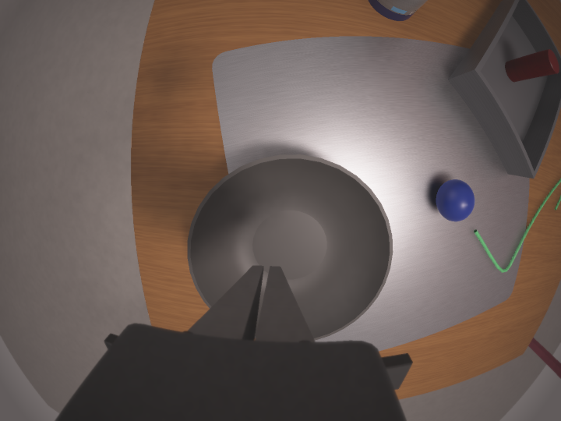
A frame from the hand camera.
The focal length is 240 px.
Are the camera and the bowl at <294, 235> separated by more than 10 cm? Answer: yes
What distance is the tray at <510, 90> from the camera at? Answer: Estimated at 18.1 cm.
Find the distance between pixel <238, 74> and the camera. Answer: Looks like 19.5 cm.
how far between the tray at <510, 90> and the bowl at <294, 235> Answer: I'd say 34.4 cm.
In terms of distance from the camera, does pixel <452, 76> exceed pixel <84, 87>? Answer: no
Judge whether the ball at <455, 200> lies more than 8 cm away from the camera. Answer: yes
